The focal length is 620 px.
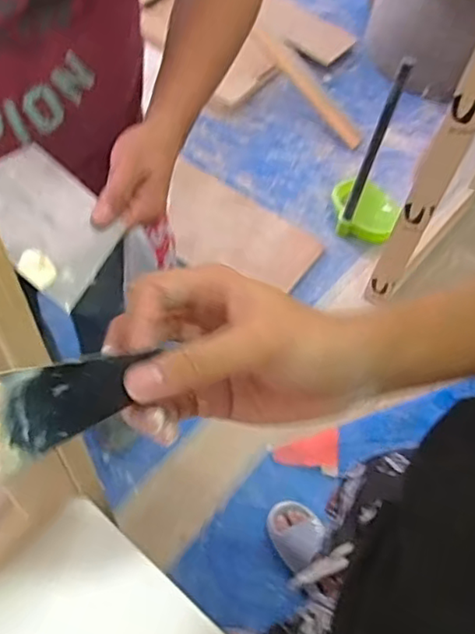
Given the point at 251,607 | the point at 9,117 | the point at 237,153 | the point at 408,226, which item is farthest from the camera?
the point at 237,153

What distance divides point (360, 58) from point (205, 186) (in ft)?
3.09

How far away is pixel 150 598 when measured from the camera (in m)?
0.60

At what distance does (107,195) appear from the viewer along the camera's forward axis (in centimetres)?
55.9

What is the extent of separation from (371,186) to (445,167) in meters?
0.69

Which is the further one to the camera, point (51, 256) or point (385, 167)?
point (385, 167)

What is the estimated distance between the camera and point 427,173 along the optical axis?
1315 millimetres

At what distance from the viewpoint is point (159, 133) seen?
1.961 feet

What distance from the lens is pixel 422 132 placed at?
2152mm

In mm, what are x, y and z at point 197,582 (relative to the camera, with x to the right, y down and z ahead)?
(-88, 583, 1359)

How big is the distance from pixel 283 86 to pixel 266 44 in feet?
0.50

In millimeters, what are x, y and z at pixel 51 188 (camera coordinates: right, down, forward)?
(-167, -116, 551)

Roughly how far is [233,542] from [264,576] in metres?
0.10

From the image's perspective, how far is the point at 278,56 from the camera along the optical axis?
6.960 ft

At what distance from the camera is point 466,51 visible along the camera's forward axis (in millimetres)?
1950

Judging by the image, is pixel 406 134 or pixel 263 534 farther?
pixel 406 134

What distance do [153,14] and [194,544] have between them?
1778 millimetres

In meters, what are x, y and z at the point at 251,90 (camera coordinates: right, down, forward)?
(0.049, -0.775, 2.106)

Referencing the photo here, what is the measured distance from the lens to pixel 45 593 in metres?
0.62

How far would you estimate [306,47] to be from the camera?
2.29 m

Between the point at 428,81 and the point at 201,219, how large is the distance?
926mm

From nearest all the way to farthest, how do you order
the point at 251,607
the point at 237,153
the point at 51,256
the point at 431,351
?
the point at 431,351, the point at 51,256, the point at 251,607, the point at 237,153

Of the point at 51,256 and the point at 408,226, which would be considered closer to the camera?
the point at 51,256
